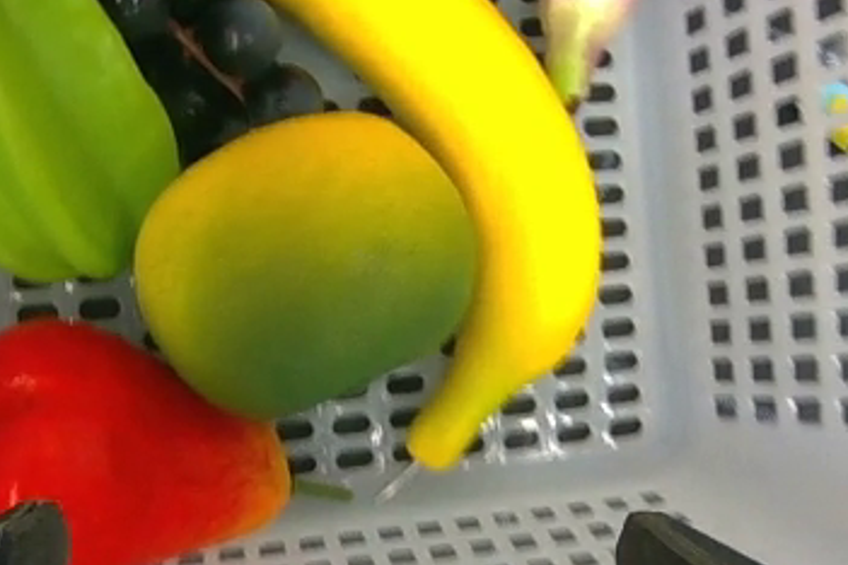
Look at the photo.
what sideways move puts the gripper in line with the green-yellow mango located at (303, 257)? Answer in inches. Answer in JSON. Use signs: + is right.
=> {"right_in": -0.3}
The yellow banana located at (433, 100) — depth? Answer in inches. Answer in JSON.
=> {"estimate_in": 8.8}
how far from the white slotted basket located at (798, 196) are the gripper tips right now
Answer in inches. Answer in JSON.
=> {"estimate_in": 5.4}
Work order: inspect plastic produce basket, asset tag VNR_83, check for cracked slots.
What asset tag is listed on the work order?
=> The asset tag listed is VNR_83.
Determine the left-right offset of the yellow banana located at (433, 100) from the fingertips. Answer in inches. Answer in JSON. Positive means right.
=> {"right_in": 0.8}
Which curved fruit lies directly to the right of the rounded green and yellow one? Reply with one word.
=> banana
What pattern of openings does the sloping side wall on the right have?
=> rows of small squarish holes
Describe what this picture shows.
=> Several colourful fruits, some of which look artificial, lie together in a pale plastic basket full of holes, with dark gripper tips at the bottom edge.
